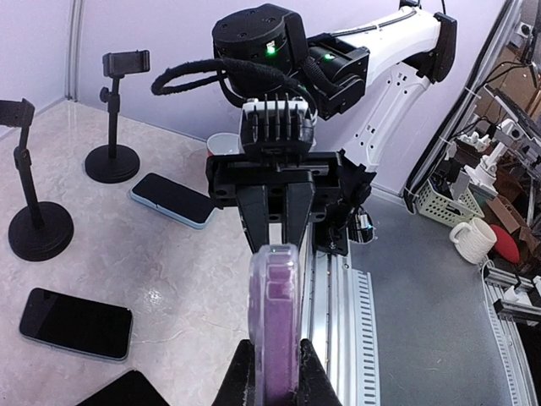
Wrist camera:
Prompt: L/R offset to the dark phone at (132, 389) from the tips? [metres] Format: JSON Positive means left.
Response: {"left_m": 0.154}

Prompt: I'd like to know the vertical offset, gripper frame, from my fingers' line to the dark phone at (132, 389). [metres] Format: JSON Use signs: + is down.
Response: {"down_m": 0.211}

Prompt: The dark phone at (132, 389): how far in front of the fingers, along the direction the hand points? [metres] Format: JSON
Response: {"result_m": 0.082}

